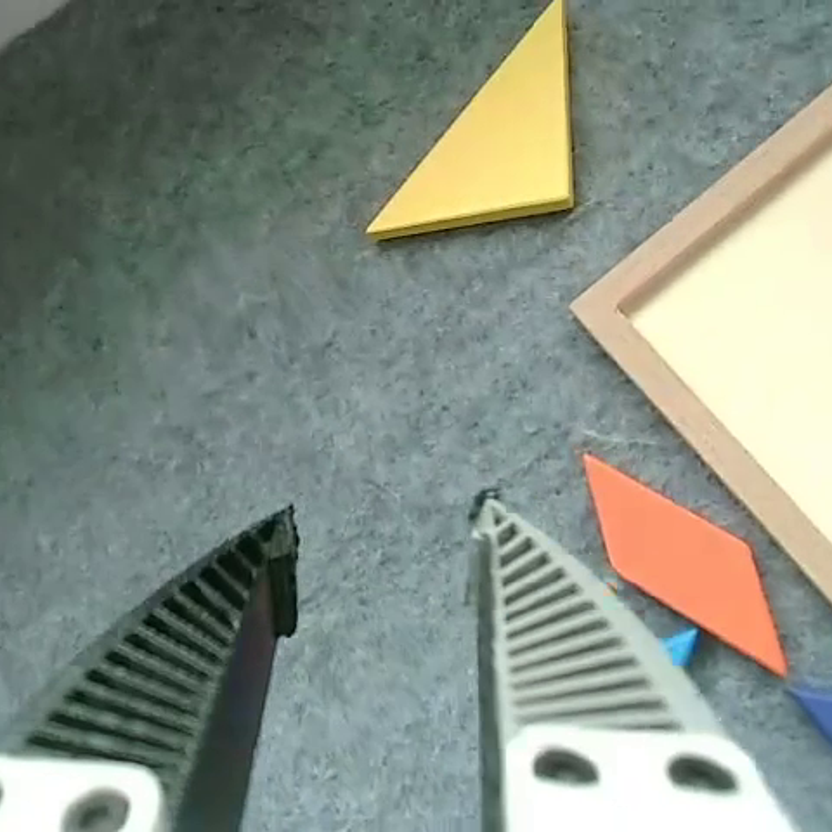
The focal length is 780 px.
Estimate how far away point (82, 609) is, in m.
0.311
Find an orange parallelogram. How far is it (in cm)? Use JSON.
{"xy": [689, 559], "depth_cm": 21.3}
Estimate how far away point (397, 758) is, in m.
0.251
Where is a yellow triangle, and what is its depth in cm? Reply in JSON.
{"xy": [501, 139], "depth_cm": 25.4}
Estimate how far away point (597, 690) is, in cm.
8.6
